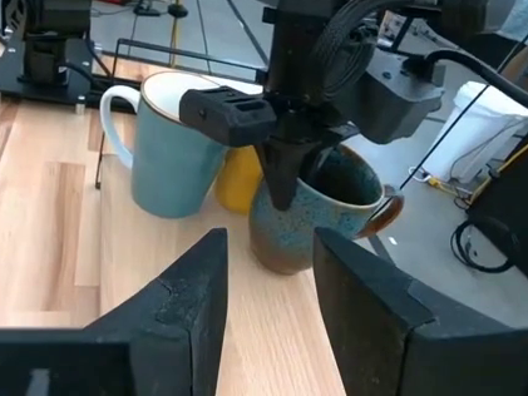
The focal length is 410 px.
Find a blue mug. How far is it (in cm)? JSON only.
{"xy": [173, 163], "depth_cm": 36.1}
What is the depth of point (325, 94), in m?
0.252
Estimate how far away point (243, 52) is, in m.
3.137
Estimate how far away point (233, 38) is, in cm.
329.2
